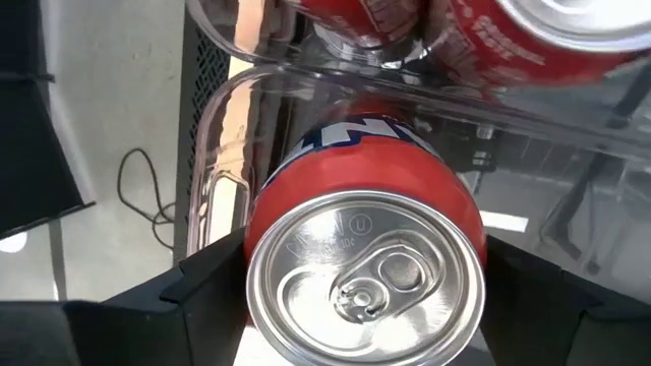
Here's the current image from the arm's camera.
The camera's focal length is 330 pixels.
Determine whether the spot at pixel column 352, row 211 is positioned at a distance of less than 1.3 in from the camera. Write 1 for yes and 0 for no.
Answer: 0
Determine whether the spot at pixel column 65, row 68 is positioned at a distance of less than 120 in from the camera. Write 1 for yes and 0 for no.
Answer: 1
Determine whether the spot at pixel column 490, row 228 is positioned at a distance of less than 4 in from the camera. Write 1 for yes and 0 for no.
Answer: 0
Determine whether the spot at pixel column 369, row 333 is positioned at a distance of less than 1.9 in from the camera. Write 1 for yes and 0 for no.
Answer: 0
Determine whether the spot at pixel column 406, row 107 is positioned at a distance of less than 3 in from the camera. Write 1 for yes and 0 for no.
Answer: 0
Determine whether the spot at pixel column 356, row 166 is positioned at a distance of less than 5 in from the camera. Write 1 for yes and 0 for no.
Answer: 1
